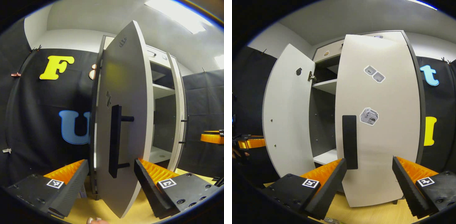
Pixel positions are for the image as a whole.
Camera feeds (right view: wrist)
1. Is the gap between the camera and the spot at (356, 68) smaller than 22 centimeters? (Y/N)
N
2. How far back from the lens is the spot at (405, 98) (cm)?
about 24.9 centimeters
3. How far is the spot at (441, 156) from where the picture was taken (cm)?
about 51.1 centimeters
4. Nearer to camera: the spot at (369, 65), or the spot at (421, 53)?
the spot at (369, 65)
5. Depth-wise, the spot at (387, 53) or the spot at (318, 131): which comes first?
the spot at (387, 53)
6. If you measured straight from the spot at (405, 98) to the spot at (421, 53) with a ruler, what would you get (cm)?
about 109.4 centimeters
